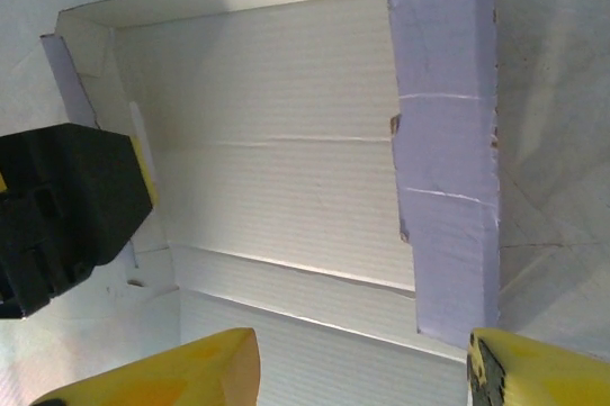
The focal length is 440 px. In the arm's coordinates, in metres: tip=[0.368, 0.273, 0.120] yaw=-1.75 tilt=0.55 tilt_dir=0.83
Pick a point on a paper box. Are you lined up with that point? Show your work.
Paper box: pixel (271, 183)
Where the gripper would land: (449, 257)
Gap right in the picture ~ -0.107 m
Gap up in the picture ~ 0.012 m
Picture right, in the arm's axes = (cos(yaw), sin(yaw)) = (cos(-1.75), sin(-1.75)) = (-0.178, -0.984)
Picture up, in the arm's axes = (-sin(yaw), cos(yaw)) = (0.984, -0.178)
Move = gap right * picture right + gap up * picture up = -0.107 * (-0.178, -0.984) + 0.012 * (0.984, -0.178) = (0.031, 0.103) m
Goal = tip + move = (0.368, 0.273) + (0.031, 0.103) = (0.399, 0.376) m
Length of the move = sqrt(0.031**2 + 0.103**2) = 0.108 m
Lined up (within 0.02 m)? 0.108 >= 0.02, so no
